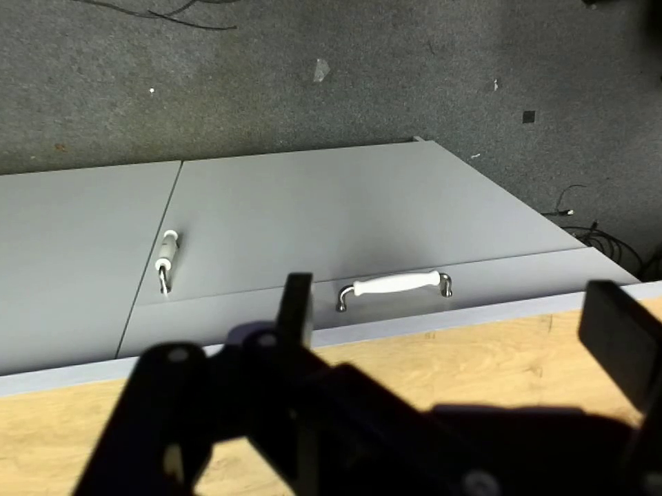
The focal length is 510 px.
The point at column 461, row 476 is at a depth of 6.9 cm.
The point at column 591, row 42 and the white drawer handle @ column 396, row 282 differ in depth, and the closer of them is the white drawer handle @ column 396, row 282.
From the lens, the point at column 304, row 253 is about 68.1 cm away.
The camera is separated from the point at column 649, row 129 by 134.6 cm.
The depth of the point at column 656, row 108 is 132.5 cm.
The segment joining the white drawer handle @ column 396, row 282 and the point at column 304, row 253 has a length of 15.8 cm.
